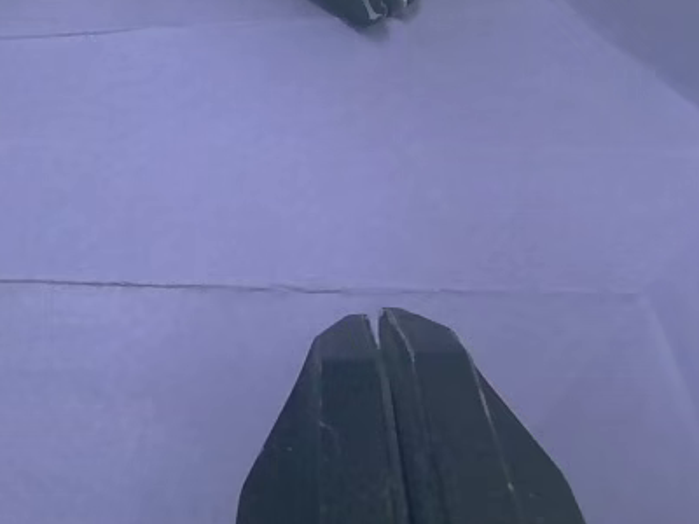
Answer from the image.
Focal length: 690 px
How far do you reckon the spot at (437, 180) is from the spot at (170, 306)?
A. 4.1 inches
B. 1.9 inches
Answer:
B
How far do you reckon the spot at (179, 21) is from the spot at (374, 327)?
A. 5.5 inches
B. 2.6 inches
C. 3.8 inches
Answer:
B
How far do you reckon the spot at (551, 16) is from the spot at (338, 509)?
A. 6.4 inches
B. 4.3 inches
C. 9.7 inches
Answer:
B
What's the depth of the spot at (179, 21) in this frame?
A. 4.8 inches
B. 13.2 inches
C. 8.0 inches
Answer:
A
Is the spot at (551, 16) farther from the camera than the spot at (89, 509)?
A. No
B. Yes
Answer:
B
how much behind the spot at (338, 509) is the spot at (170, 306)
A. 2.5 inches
B. 1.6 inches
C. 1.0 inches
Answer:
B
At what distance from the camera does the spot at (374, 327) appear?
A. 4.0 inches
B. 5.8 inches
Answer:
A
the depth at the spot at (437, 180)?
A. 4.5 inches
B. 20.4 inches
C. 9.6 inches
Answer:
A
